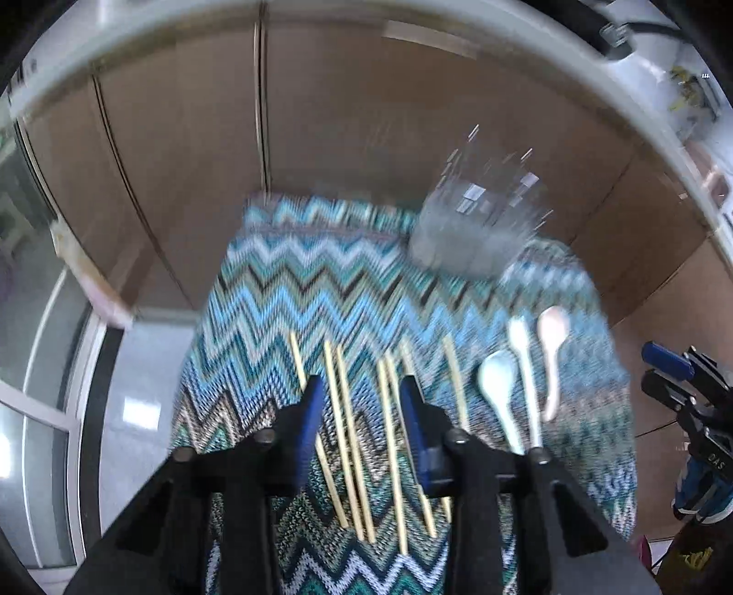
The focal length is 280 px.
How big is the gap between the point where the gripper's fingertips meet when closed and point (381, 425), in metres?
0.14

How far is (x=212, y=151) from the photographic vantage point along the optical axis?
0.981 ft

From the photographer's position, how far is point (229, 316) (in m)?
0.27

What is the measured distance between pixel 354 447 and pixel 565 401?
0.27m

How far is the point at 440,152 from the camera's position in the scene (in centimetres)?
31.5

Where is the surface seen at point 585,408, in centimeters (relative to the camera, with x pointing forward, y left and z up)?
(27.2, -30.0, -13.6)

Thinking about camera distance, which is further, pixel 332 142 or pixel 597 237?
pixel 597 237

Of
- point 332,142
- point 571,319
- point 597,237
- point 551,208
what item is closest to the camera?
point 332,142

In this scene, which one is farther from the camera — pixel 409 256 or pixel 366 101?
pixel 409 256

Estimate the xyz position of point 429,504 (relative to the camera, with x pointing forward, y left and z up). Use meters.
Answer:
(0.208, -0.061, -0.181)

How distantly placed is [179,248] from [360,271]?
1.267ft

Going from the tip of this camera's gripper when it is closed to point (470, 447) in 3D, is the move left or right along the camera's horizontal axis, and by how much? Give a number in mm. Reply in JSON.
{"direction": "right", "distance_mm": 30}

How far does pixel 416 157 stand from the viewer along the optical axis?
325 mm

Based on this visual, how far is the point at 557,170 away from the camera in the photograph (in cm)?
30.9

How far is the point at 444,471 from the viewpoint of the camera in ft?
0.21

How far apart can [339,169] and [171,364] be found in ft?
2.39

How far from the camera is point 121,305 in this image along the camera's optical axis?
62.8 cm

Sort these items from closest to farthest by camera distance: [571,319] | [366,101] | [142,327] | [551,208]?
[366,101], [571,319], [551,208], [142,327]

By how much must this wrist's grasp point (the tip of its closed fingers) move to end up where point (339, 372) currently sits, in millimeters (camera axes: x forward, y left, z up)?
(132, 22, -27)

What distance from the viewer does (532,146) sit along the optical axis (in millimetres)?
285

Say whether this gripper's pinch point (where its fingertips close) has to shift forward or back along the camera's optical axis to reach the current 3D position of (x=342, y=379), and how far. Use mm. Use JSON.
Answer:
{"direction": "forward", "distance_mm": 128}

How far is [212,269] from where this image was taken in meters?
0.52

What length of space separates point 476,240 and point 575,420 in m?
0.27

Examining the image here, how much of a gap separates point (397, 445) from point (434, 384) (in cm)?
7.2

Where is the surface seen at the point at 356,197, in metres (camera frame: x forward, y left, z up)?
(0.386, 0.010, 0.160)

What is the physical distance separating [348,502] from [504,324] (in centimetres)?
27.0

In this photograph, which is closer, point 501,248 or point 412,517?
point 412,517
